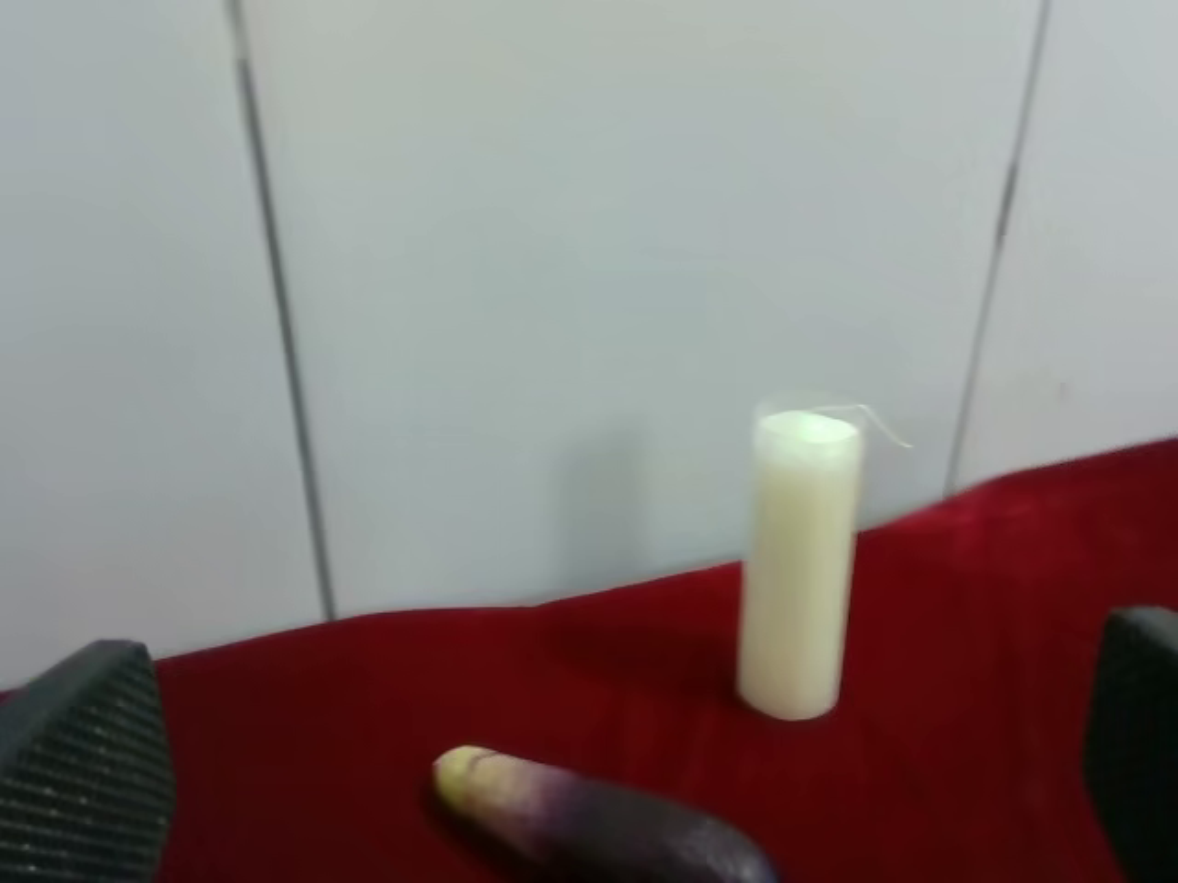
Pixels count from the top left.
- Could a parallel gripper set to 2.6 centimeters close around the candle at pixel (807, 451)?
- No
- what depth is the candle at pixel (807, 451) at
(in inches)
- About 18.6 inches
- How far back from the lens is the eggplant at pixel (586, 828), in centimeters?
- About 43.7 centimeters
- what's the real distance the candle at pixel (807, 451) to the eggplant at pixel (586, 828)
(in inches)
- About 7.0 inches
